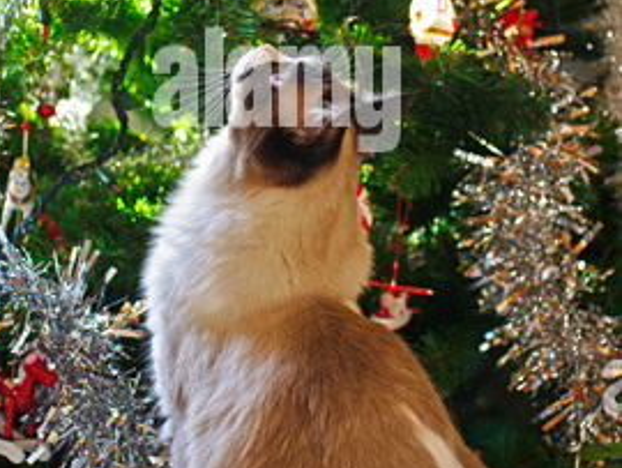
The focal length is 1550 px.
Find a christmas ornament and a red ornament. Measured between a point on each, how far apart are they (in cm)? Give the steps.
Christmas ornament: at (392, 289), depth ≈ 120.0 cm
Red ornament: at (19, 393), depth ≈ 108.0 cm
Offset in the image plane ≈ 27.5 cm
Depth offset = 120.0 - 108.0 = 12.0 cm
Total distance = √(offset in the image plane² + depth offset²) = √(27.5² + 12.0²) = 30.0 cm
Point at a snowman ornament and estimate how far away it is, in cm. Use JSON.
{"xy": [434, 12], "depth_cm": 111.7}
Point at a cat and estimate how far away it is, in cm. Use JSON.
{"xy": [309, 383], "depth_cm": 91.4}
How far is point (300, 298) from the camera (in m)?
0.967
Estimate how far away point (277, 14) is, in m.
1.160
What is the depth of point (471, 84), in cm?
112.2
